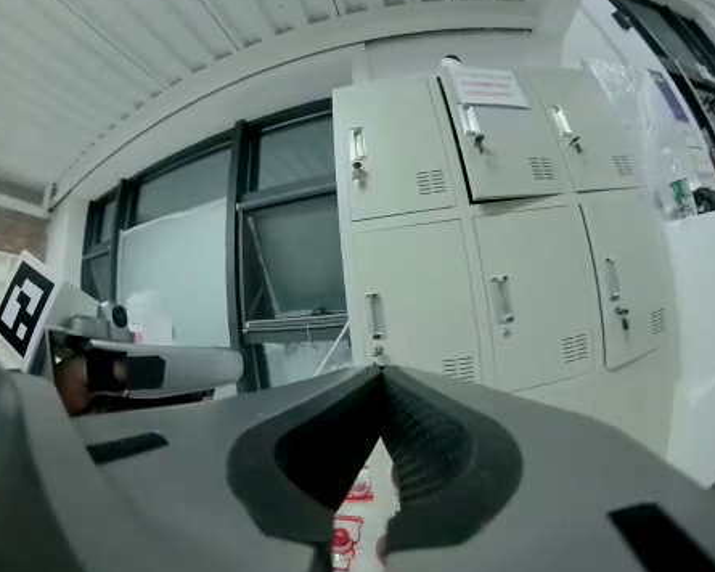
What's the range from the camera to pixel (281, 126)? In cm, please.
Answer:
161.8 centimeters
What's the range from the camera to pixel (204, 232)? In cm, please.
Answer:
167.1 centimeters
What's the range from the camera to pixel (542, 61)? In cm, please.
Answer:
81.6 centimeters
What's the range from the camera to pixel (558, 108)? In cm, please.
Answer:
43.0 centimeters
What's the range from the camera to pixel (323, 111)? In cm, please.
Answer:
150.7 centimeters
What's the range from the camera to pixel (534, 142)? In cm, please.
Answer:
45.1 centimeters
